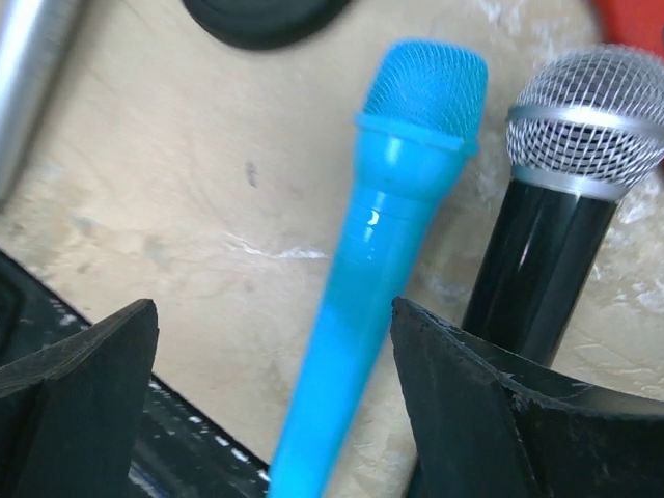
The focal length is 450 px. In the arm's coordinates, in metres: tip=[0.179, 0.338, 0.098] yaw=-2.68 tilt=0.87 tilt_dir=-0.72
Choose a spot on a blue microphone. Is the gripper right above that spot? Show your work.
Blue microphone: pixel (418, 119)
Going straight down, the gripper lands at: (320, 312)
Gap right in the image ~ 0.043 m
Gap up in the image ~ 0.073 m
Image right, in the arm's axes = (cos(yaw), sin(yaw)) = (cos(-2.68), sin(-2.68)) = (-0.895, -0.445)
Image up, in the arm's axes = (-sin(yaw), cos(yaw)) = (0.445, -0.895)
Move = gap right * image right + gap up * image up = 0.043 * (-0.895, -0.445) + 0.073 * (0.445, -0.895) = (-0.006, -0.084) m
Target = tip + move = (0.179, 0.338) + (-0.006, -0.084) = (0.173, 0.254) m
Length of the move = sqrt((-0.006)**2 + (-0.084)**2) = 0.084 m
Lined up (within 0.02 m)? 0.084 >= 0.02, so no
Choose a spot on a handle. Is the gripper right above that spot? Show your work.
Handle: pixel (632, 20)
Going straight down, the gripper lands at: (320, 312)
Gap right in the image ~ 0.113 m
Gap up in the image ~ 0.108 m
Image right, in the arm's axes = (cos(yaw), sin(yaw)) = (cos(-2.68), sin(-2.68)) = (-0.895, -0.445)
Image up, in the arm's axes = (-sin(yaw), cos(yaw)) = (0.445, -0.895)
Move = gap right * image right + gap up * image up = 0.113 * (-0.895, -0.445) + 0.108 * (0.445, -0.895) = (-0.053, -0.147) m
Target = tip + move = (0.179, 0.338) + (-0.053, -0.147) = (0.126, 0.191) m
Length of the move = sqrt((-0.053)**2 + (-0.147)**2) = 0.156 m
Lined up (within 0.02 m)? 0.156 >= 0.02, so no
